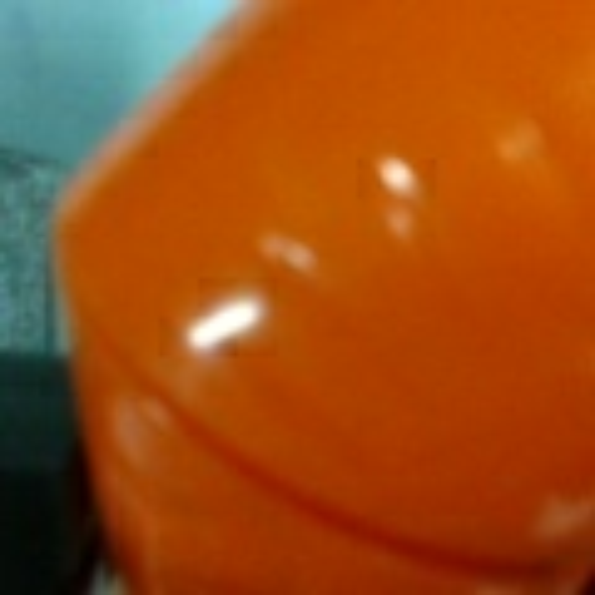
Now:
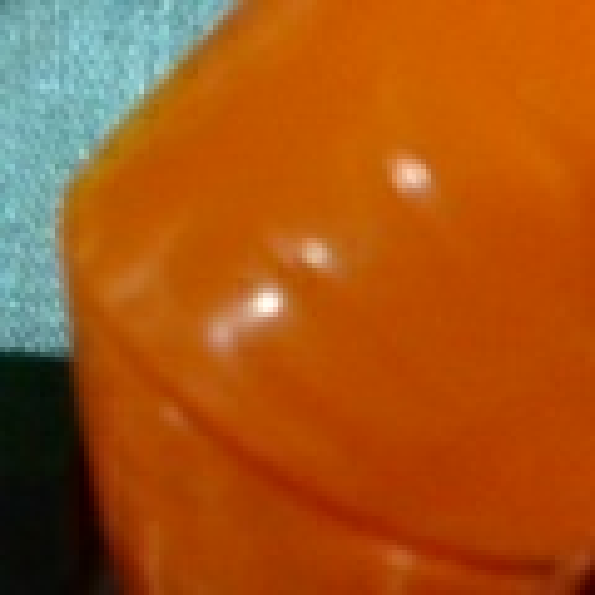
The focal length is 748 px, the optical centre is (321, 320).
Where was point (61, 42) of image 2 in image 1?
out of view
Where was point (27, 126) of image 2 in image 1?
out of view
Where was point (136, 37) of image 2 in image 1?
out of view
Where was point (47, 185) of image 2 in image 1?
out of view
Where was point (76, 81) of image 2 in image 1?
out of view
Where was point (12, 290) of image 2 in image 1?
out of view
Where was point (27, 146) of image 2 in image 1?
out of view
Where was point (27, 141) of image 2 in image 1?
out of view
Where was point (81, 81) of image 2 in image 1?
out of view
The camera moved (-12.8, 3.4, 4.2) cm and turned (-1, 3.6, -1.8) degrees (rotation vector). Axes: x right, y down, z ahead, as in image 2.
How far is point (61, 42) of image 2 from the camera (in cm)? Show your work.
In image 1: out of view, so can't triangulate
Depth ≈ 12.5 cm
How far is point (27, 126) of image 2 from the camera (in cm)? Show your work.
In image 1: out of view, so can't triangulate
Depth ≈ 12.6 cm
